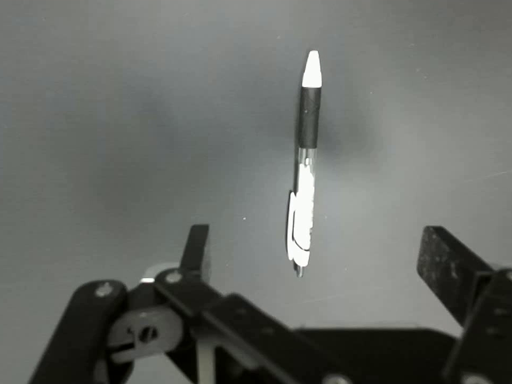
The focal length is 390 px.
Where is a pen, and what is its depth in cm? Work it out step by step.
Position in the image: (300, 214)
Endpoints: (296, 273), (312, 50)
Size in pixels = √((312 − 296)² + (273 − 50)²) = 224 px
True size ≈ 14.0 cm
Distance from the camera = focal length × true size ÷ size in pixels = 390 × 14.0 ÷ 224 = 24.4 cm
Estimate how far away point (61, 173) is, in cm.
24.4
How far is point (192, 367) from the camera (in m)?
0.10
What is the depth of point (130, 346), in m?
0.11
